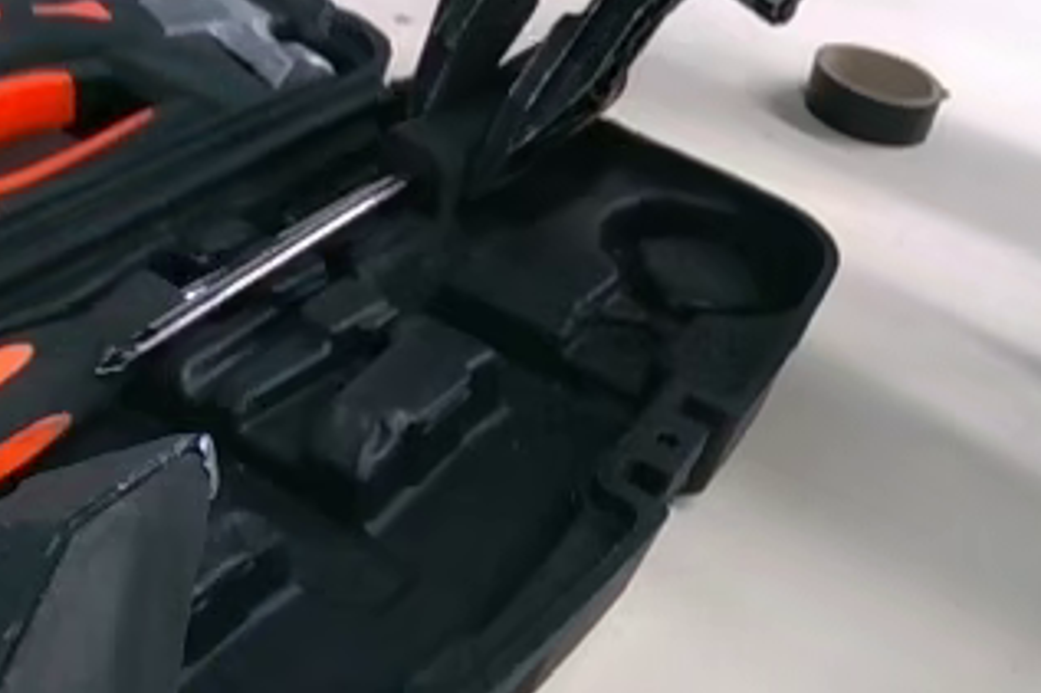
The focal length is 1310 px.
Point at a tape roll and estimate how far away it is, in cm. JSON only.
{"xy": [878, 96], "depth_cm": 46.0}
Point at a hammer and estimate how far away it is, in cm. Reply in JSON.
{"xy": [192, 14], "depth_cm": 37.8}
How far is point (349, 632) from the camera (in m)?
0.227
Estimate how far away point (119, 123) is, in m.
0.335
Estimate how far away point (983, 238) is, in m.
0.425
